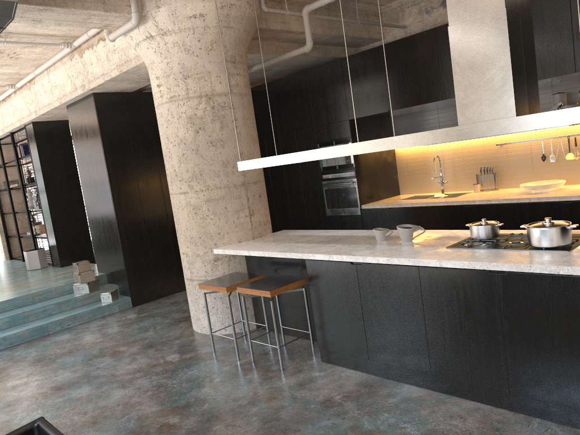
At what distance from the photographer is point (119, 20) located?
16.3 feet

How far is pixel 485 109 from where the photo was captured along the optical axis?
3.19m

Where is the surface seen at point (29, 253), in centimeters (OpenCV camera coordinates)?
(-467, 66, 908)

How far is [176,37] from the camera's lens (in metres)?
5.01

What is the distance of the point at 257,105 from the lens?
840cm

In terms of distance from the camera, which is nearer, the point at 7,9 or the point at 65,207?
the point at 7,9

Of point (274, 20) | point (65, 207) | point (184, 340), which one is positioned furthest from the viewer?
point (65, 207)

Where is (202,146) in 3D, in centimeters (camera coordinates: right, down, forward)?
(-90, -73, 519)

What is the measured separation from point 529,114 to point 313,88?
15.0ft

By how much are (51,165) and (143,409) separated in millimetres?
6269

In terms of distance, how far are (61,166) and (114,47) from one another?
12.5 ft

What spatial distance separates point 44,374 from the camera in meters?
5.00

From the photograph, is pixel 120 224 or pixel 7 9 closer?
pixel 7 9

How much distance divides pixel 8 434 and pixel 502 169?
20.4 ft

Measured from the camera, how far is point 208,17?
4946mm

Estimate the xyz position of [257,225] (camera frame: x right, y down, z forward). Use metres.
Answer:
(-0.35, 0.09, 5.47)

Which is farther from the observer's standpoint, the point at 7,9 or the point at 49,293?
the point at 49,293

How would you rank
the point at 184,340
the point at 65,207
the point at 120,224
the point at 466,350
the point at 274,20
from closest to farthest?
the point at 466,350 < the point at 184,340 < the point at 274,20 < the point at 120,224 < the point at 65,207

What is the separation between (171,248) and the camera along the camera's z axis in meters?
7.61

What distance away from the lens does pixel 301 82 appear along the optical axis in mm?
7616

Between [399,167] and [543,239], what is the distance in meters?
4.79

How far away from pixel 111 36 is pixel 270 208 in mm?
4161

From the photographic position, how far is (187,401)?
3.93 m
